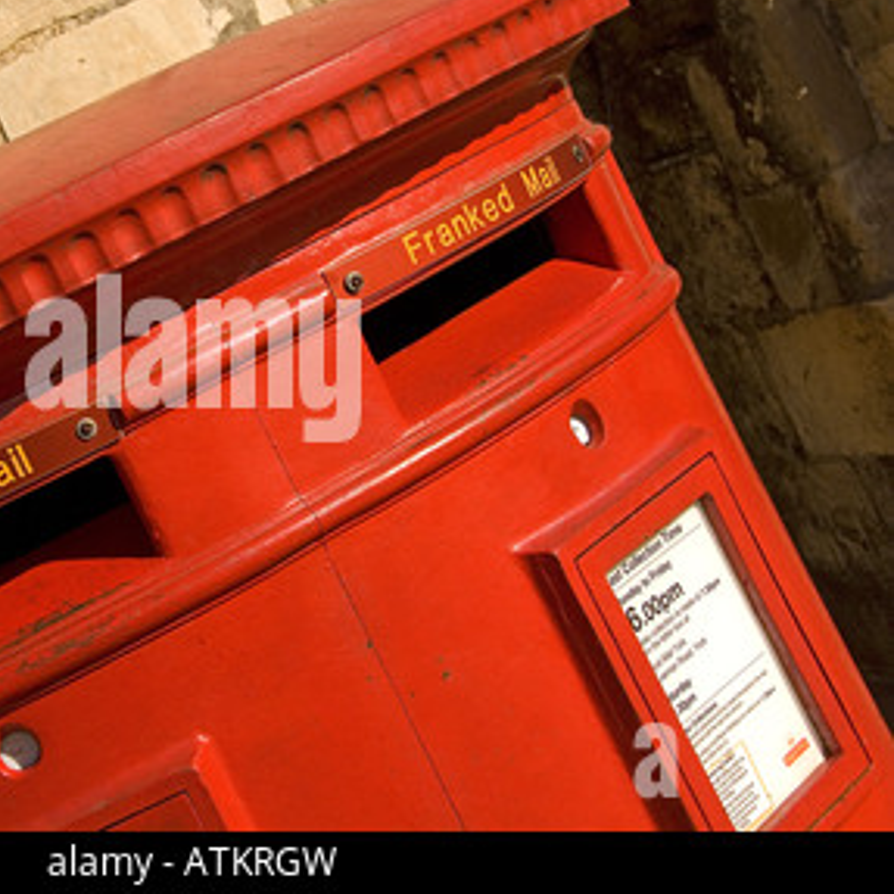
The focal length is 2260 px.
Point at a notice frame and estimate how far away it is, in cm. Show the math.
Location: (767, 612)
Edges: (615, 503), (817, 827)
Apparent size = √((817 - 615)² + (827 - 503)²) = 382 px
Actual size ≈ 23.9 cm
Depth = focal length · actual size / apparent size = 2260 · 23.9 / 382 = 141.4 cm
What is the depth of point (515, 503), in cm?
135.2
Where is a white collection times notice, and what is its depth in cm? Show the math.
Location: (718, 668)
Edges: (655, 534), (780, 805)
Apparent size = √((780 - 655)² + (805 - 534)²) = 298 px
Actual size ≈ 18.8 cm
Depth = focal length · actual size / apparent size = 2260 · 18.8 / 298 = 142.6 cm
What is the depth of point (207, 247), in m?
1.287
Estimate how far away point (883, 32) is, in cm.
208.6
